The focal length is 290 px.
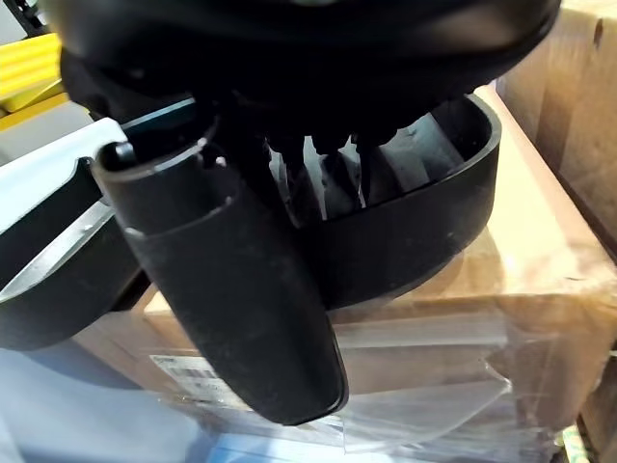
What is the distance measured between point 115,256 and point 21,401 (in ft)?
0.469

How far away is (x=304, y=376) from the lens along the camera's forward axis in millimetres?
79

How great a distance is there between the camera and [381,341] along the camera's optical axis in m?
0.109

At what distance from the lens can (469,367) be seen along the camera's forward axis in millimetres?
115

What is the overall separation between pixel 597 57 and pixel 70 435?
1.231 ft

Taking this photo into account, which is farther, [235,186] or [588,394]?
[588,394]

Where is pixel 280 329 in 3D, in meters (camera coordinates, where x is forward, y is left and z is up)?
(0.069, 0.006, -0.021)

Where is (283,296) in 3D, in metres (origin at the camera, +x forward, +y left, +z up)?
(0.066, 0.005, -0.013)

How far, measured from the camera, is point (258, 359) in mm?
74

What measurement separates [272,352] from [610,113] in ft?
0.556

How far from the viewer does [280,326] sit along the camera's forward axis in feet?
0.226

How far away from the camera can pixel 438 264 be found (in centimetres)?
9.0

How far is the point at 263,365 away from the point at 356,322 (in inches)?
1.59

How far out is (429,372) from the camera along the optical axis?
0.118 metres

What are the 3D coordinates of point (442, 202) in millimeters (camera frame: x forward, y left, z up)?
(80, -37, 11)

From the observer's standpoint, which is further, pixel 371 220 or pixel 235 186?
pixel 371 220

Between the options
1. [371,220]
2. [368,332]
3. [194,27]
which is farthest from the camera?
[368,332]

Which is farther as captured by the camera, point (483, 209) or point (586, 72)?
point (586, 72)

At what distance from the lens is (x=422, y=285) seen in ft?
0.324

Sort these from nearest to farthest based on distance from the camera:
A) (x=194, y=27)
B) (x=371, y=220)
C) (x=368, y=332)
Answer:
(x=194, y=27), (x=371, y=220), (x=368, y=332)

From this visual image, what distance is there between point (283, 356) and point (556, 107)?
8.21 inches

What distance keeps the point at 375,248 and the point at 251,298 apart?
3.7 cm

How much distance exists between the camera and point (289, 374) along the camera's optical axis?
7.8cm
